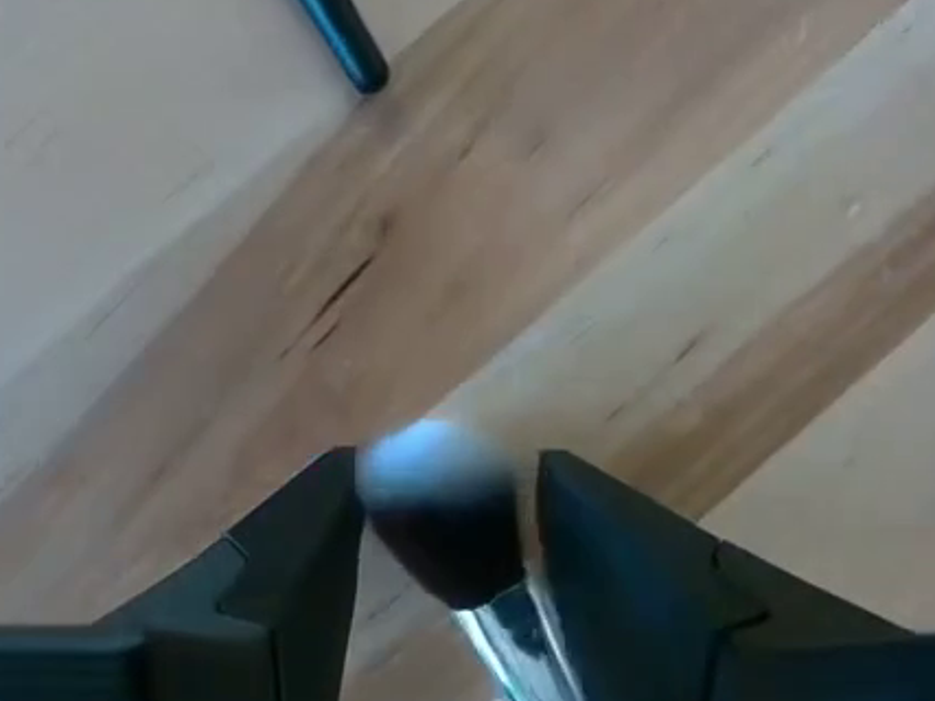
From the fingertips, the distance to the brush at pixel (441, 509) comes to 0.7 centimeters.
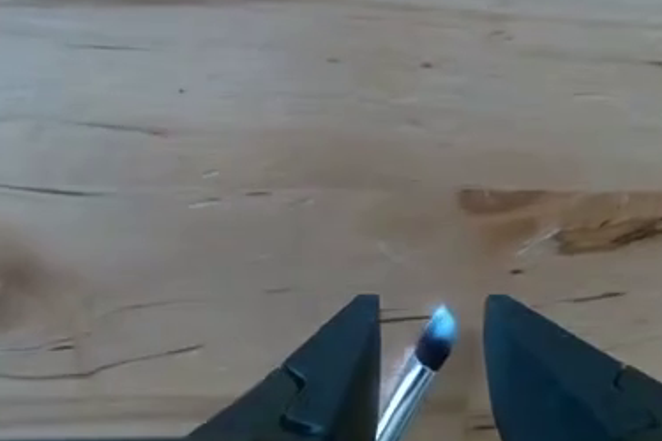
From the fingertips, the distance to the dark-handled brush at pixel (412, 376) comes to 1.5 centimeters.
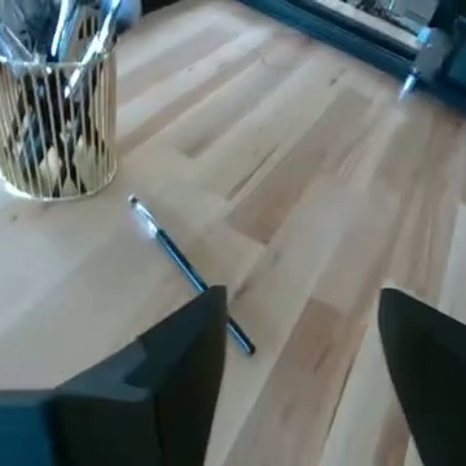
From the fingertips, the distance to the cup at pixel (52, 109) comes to 21.4 centimeters.
